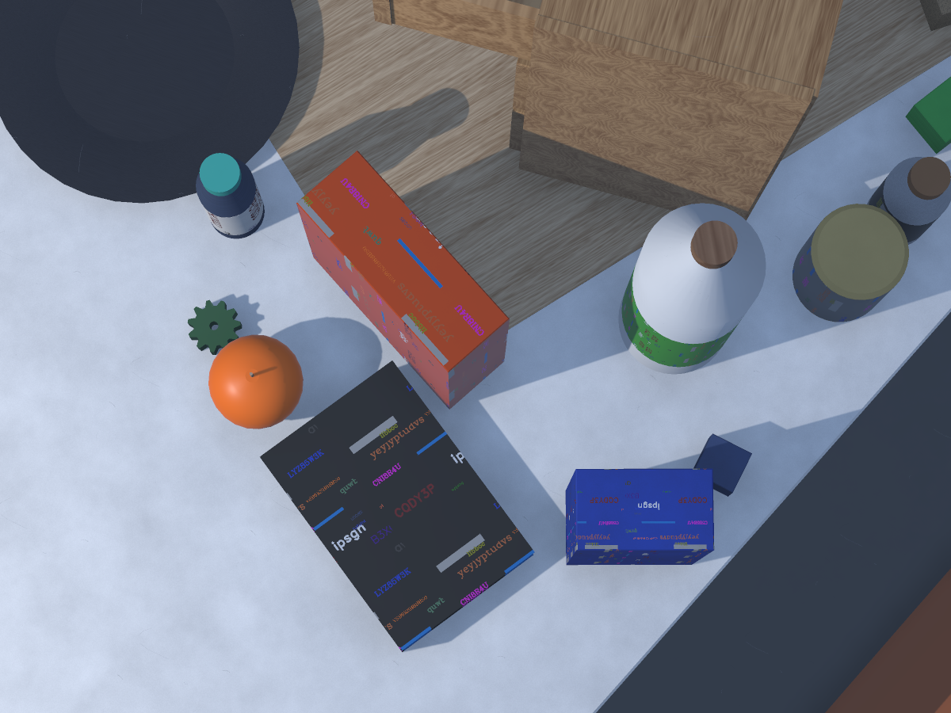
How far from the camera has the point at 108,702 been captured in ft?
6.043

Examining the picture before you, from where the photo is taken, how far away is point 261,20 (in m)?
1.912

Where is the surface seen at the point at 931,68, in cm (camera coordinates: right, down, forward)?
(36.9, -23.3, 192.3)

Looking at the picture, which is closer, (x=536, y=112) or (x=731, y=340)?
(x=536, y=112)

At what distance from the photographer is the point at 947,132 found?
1874 millimetres

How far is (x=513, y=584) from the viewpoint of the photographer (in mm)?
1858

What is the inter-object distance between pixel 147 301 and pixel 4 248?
0.402 feet

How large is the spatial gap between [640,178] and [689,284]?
0.738 ft

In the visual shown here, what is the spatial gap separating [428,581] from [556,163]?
0.340m

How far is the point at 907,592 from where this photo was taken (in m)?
2.789

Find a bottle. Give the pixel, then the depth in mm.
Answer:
[690,287], 1623 mm

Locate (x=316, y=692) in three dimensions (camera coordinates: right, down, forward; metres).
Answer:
(-0.123, 0.261, 1.844)

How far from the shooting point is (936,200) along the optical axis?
5.853 ft

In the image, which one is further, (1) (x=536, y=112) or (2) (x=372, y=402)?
(2) (x=372, y=402)

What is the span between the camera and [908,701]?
230.1 cm

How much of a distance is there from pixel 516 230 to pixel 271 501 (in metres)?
0.290

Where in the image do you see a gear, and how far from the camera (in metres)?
[210,320], 1.872 metres

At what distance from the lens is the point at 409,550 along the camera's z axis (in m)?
1.831
